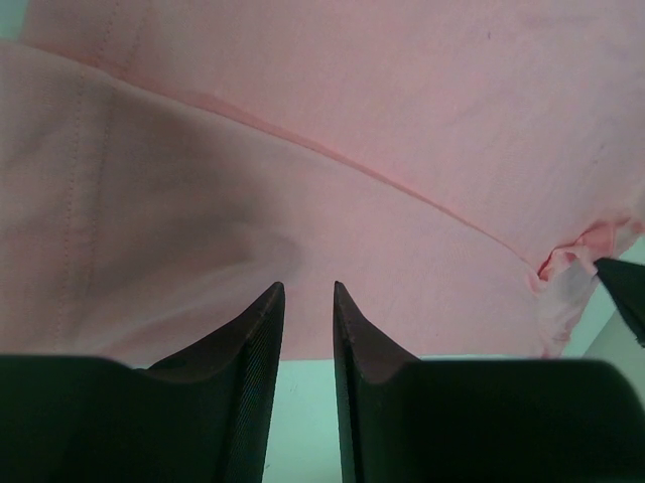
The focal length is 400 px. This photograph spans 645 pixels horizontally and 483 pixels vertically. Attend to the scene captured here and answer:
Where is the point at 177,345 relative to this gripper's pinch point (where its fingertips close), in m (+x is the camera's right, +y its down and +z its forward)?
(-0.052, 0.024, 0.010)

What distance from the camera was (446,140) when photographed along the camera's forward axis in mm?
198

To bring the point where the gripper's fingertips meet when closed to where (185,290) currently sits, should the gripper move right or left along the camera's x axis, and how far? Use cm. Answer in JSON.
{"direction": "left", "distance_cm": 4.6}

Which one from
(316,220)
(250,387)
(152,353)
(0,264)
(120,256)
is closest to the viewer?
(250,387)

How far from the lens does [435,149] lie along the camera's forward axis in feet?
0.644

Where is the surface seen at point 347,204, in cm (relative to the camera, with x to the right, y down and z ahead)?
(1.1, -1.8, 17.9)

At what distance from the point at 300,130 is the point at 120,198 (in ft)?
0.217

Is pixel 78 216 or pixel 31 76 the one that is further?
pixel 78 216

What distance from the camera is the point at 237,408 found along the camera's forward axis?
75mm

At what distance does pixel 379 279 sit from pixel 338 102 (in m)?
0.106

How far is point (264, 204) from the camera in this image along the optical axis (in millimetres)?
153

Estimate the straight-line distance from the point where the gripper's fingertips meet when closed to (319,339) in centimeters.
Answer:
7.6

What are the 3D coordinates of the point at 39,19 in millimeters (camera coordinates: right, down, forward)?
(-66, -53, 92)

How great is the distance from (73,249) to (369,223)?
0.409 feet

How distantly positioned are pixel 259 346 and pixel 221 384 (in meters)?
0.034

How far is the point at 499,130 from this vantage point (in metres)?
0.220

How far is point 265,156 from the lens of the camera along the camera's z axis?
14.3 cm

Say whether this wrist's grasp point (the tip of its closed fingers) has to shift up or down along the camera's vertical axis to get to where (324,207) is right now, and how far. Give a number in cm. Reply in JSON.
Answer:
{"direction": "up", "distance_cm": 3.3}

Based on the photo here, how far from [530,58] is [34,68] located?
0.218 m

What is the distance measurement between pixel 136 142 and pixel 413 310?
20.1 cm

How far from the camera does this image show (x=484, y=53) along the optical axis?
18.4 centimetres

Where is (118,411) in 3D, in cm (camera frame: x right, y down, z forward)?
(-2.0, 1.6, 3.9)

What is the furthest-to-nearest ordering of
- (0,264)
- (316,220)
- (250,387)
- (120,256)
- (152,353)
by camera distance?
(316,220), (152,353), (120,256), (0,264), (250,387)

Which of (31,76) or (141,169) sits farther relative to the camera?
(141,169)

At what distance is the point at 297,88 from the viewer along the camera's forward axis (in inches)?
5.43

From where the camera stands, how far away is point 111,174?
116 mm

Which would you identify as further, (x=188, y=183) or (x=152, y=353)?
(x=152, y=353)
